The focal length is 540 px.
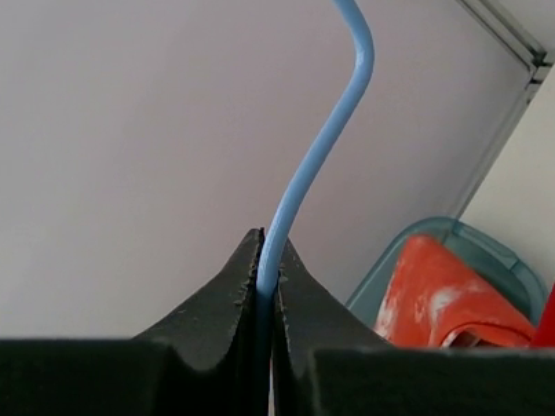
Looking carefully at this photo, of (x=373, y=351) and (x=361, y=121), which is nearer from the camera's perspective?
(x=373, y=351)

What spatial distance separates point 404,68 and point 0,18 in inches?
19.66

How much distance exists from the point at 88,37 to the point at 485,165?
56.5 centimetres

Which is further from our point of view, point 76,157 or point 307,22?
point 307,22

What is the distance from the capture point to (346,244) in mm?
778

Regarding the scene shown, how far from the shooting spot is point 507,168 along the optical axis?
722 millimetres

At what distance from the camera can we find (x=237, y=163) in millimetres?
679

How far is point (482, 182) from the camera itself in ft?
2.523

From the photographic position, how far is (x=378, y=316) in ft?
2.282

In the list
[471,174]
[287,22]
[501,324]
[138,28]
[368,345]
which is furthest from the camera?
[471,174]

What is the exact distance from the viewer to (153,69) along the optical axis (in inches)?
23.84

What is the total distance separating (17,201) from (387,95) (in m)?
0.484

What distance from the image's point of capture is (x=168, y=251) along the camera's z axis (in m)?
0.678

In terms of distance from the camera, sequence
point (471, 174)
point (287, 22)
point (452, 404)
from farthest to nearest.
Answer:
1. point (471, 174)
2. point (287, 22)
3. point (452, 404)

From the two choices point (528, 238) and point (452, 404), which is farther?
point (528, 238)

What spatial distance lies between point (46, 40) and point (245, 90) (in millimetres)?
231

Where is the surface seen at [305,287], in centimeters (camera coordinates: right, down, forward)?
(0.5, 1.5, 10.3)

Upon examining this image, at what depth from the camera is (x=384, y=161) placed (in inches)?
30.04

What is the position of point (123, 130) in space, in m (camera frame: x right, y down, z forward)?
(-0.177, -0.090, 0.613)

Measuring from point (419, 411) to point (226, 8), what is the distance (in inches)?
25.09

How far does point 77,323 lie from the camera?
66.0 cm

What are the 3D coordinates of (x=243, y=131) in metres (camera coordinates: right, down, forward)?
(-0.043, -0.096, 0.669)

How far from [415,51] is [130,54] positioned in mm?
385
